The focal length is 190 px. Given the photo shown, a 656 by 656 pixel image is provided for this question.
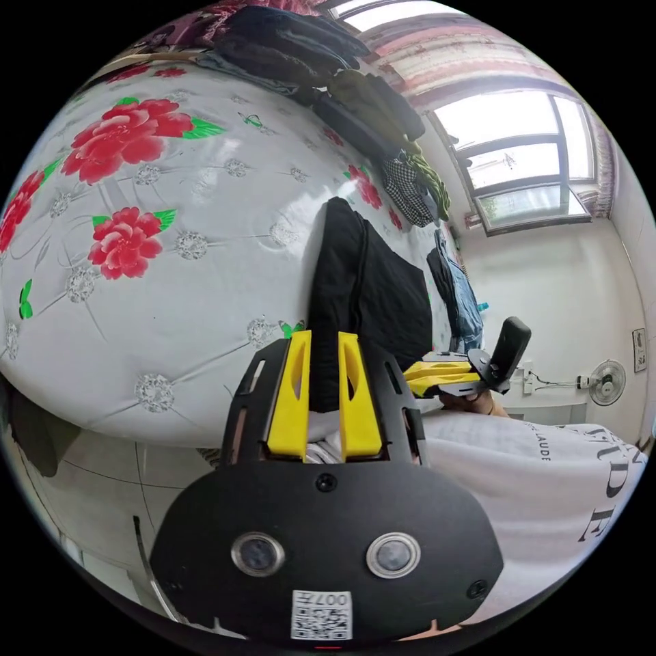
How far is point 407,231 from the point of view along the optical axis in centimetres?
67.0

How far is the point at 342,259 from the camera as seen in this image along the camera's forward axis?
11.87 inches

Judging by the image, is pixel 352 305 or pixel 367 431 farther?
pixel 352 305

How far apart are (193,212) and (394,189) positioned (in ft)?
2.28

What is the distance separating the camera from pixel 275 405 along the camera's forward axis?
75 mm

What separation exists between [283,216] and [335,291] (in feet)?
0.47

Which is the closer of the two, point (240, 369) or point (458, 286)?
point (240, 369)

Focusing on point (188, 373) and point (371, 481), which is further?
point (188, 373)

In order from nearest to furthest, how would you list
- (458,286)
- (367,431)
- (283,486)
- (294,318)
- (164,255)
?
(283,486), (367,431), (164,255), (294,318), (458,286)

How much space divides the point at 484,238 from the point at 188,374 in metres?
3.12

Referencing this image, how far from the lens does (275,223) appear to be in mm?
249

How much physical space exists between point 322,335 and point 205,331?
15.0 cm

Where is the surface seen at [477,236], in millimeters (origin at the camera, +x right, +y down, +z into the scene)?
(2019, -1306, 1954)

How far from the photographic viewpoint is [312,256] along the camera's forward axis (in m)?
0.29

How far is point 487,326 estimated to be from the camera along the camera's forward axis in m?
1.87

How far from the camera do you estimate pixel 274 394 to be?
7.8 cm

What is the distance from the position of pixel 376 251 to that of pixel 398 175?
468mm

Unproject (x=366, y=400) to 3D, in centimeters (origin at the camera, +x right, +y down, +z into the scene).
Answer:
(1.6, 2.9, 7.8)

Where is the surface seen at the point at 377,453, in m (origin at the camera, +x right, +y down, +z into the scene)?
(0.018, 0.044, 0.061)

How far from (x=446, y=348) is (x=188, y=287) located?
3.472ft

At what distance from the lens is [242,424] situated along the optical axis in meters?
0.07

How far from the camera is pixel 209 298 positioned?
179 mm

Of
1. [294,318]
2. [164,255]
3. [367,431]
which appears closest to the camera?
[367,431]
